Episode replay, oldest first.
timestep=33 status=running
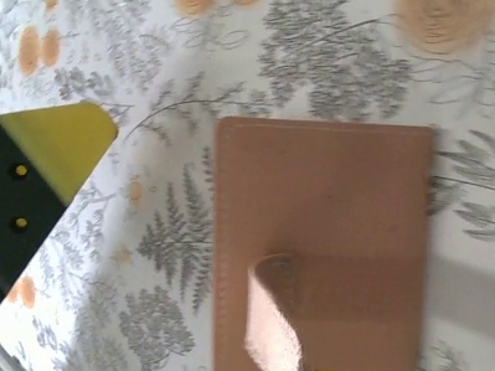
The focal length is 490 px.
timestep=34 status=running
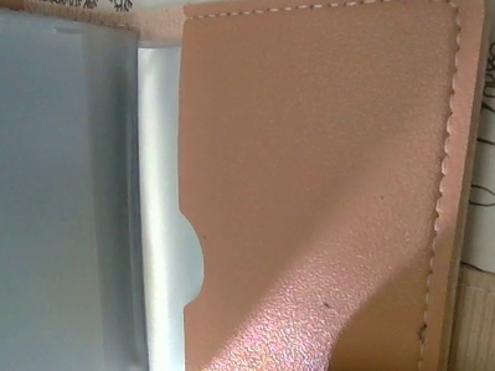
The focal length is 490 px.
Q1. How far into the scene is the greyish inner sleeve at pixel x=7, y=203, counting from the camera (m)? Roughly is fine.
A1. approximately 0.10 m

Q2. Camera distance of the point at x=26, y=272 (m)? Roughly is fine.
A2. approximately 0.10 m

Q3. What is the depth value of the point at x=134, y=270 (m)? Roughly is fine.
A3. approximately 0.12 m

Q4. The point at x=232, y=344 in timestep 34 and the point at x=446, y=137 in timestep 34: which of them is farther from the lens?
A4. the point at x=232, y=344 in timestep 34

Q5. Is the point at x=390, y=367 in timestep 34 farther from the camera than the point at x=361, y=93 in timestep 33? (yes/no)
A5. no

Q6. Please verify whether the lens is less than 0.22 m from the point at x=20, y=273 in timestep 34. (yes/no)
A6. yes

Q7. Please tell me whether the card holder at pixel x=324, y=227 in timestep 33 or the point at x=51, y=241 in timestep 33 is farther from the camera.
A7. the point at x=51, y=241 in timestep 33

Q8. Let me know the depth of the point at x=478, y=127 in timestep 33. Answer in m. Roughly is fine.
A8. approximately 0.16 m

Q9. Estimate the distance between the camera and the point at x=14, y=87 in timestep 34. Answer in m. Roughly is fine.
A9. approximately 0.10 m

